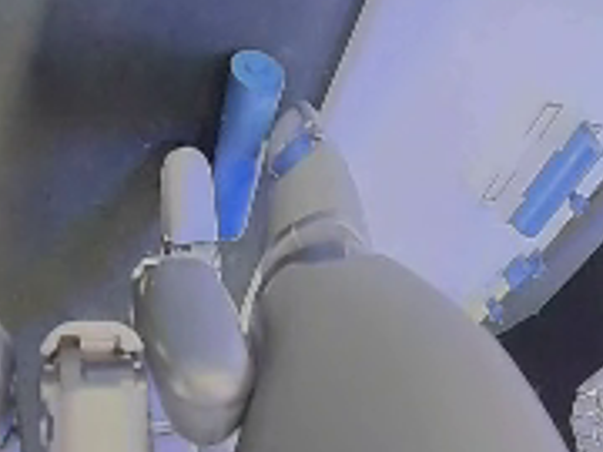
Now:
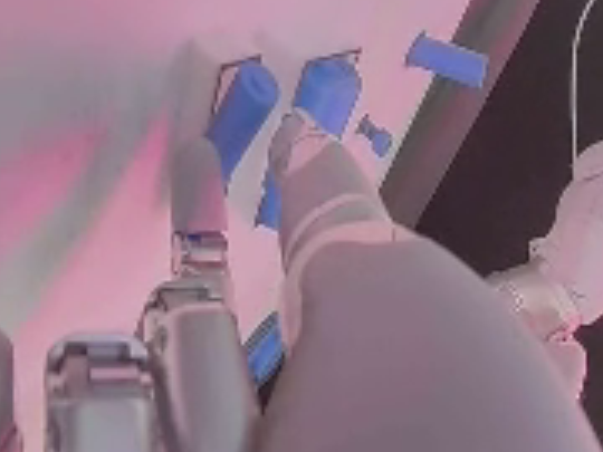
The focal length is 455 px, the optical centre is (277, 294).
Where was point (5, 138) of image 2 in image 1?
[454, 78]
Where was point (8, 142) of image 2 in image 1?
[454, 81]
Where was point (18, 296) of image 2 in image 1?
[391, 188]
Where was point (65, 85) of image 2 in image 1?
[487, 65]
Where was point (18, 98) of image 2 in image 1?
[471, 59]
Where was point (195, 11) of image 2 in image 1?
[544, 57]
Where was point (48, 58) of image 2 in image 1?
[491, 45]
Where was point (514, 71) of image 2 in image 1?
out of view
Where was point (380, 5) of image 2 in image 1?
out of view
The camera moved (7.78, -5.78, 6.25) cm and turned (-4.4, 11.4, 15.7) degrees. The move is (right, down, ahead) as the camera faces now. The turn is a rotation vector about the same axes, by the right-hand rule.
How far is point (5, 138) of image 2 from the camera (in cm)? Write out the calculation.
In image 1: (454, 78)
Lens distortion: too large to triangulate
Depth by eye ≈ 9.4 cm
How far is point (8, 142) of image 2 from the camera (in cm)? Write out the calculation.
In image 1: (454, 81)
Lens distortion: too large to triangulate
Depth by eye ≈ 9.5 cm
